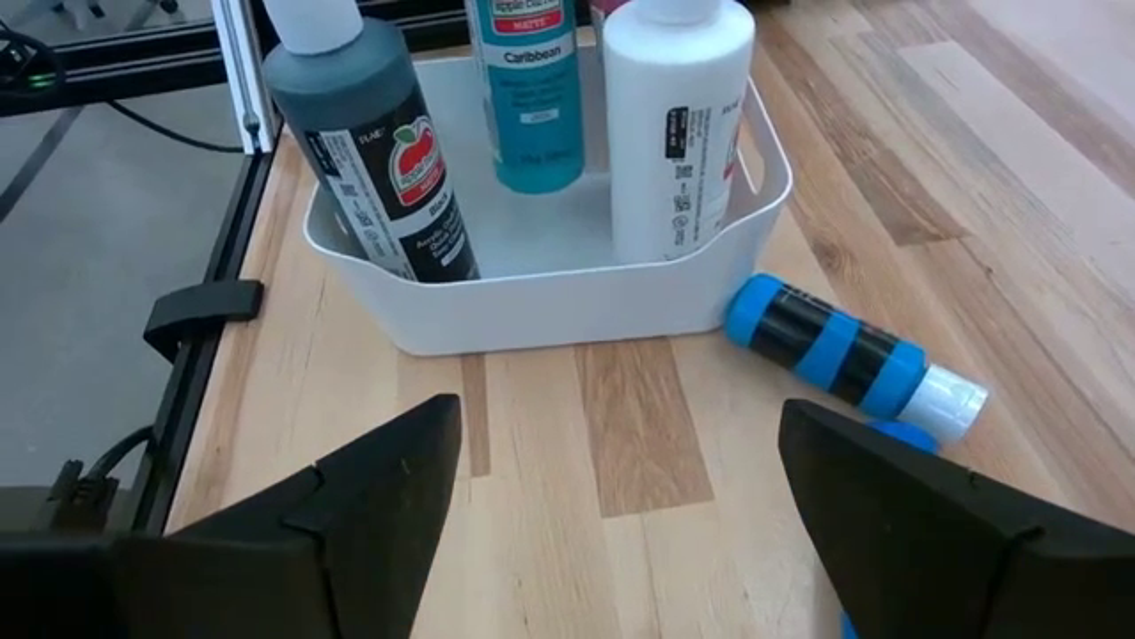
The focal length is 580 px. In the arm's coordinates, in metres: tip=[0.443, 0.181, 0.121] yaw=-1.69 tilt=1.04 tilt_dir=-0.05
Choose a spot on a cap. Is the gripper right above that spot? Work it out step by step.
Cap: at (947, 400)
Going straight down, the gripper lands at: (638, 596)
Offset right in the image ≈ 0.122 m
Offset up in the image ≈ 0.060 m
Image right, in the arm's axes = (cos(yaw), sin(yaw)) = (cos(-1.69), sin(-1.69)) = (-0.119, -0.993)
Image up, in the arm's axes = (-sin(yaw), cos(yaw)) = (0.993, -0.119)
Move = offset right × image right + offset up × image up = 0.122 × (-0.119, -0.993) + 0.060 × (0.993, -0.119) = (0.045, -0.128) m
Target = tip + move = (0.443, 0.181) + (0.045, -0.128) = (0.488, 0.053) m
Distance to move = √(0.045² + (-0.128)²) = 0.136 m
Lined up (within 0.02 m)? 0.136 ≥ 0.02, so no
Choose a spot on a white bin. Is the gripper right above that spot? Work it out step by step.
White bin: at (554, 295)
Going straight down, the gripper lands at: (638, 596)
Offset right in the image ≈ -0.027 m
Offset up in the image ≈ 0.107 m
Image right, in the arm's axes = (cos(yaw), sin(yaw)) = (cos(-1.69), sin(-1.69)) = (-0.119, -0.993)
Image up, in the arm's axes = (-sin(yaw), cos(yaw)) = (0.993, -0.119)
Move = offset right × image right + offset up × image up = -0.027 × (-0.119, -0.993) + 0.107 × (0.993, -0.119) = (0.109, 0.014) m
Target = tip + move = (0.443, 0.181) + (0.109, 0.014) = (0.552, 0.195) m
Distance to move = √(0.109² + 0.014²) = 0.110 m
Lined up (within 0.02 m)? 0.110 ≥ 0.02, so no
